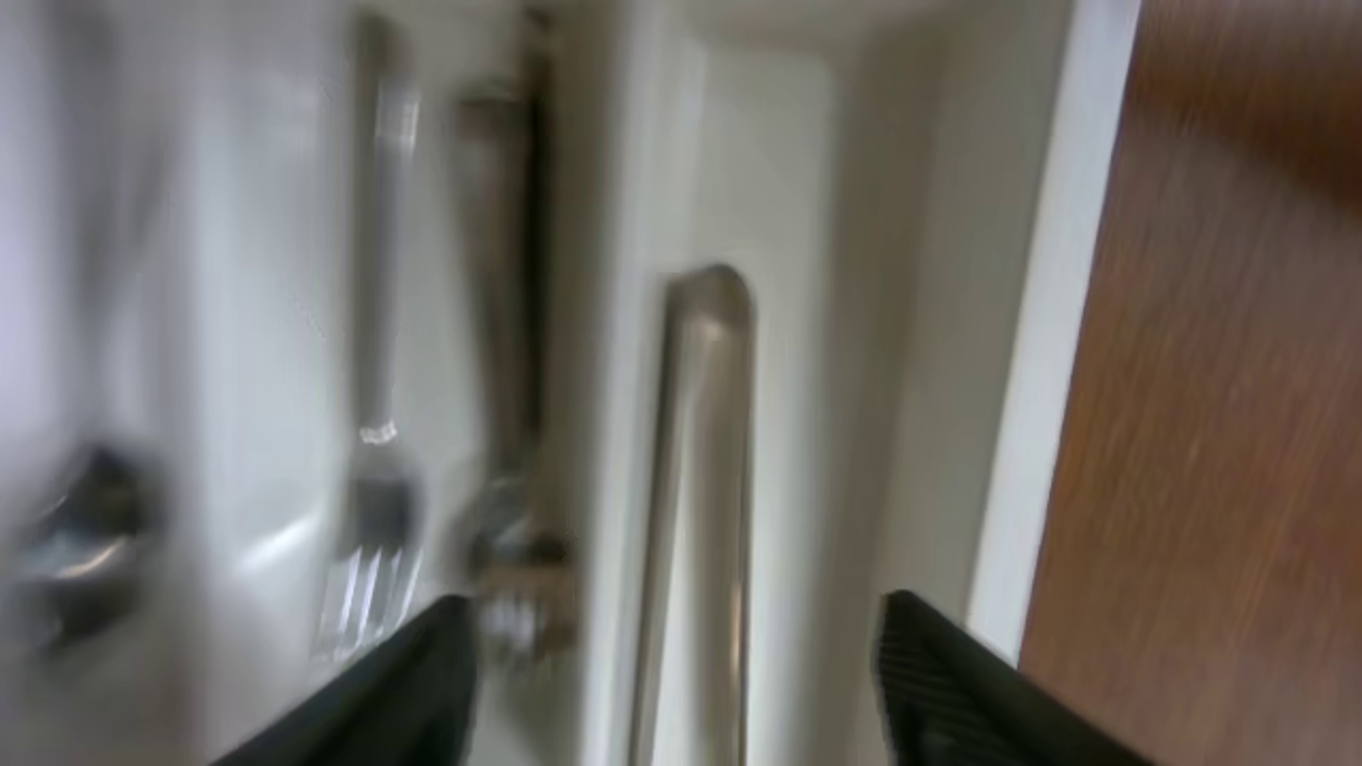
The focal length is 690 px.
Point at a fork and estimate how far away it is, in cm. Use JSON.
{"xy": [375, 490], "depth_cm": 21.6}
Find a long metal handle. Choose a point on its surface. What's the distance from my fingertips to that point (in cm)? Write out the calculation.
Where the fingertips would meet: at (675, 629), depth ≈ 9.5 cm
Long metal handle: at (703, 511), depth ≈ 22.2 cm
Ahead = object depth - fingertip depth = 22.2 - 9.5 = 12.7 cm
Right of the fingertips ≈ 0.7 cm
Down from the fingertips ≈ 0.7 cm
Total distance = sqrt(ahead^2 + right^2 + down^2) = sqrt(12.7^2 + 0.7^2 + 0.7^2) = 12.7 cm
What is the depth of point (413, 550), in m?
0.219
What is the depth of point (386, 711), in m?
0.067
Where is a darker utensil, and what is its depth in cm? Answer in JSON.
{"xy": [522, 405], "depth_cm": 21.1}
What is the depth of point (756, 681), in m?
0.235
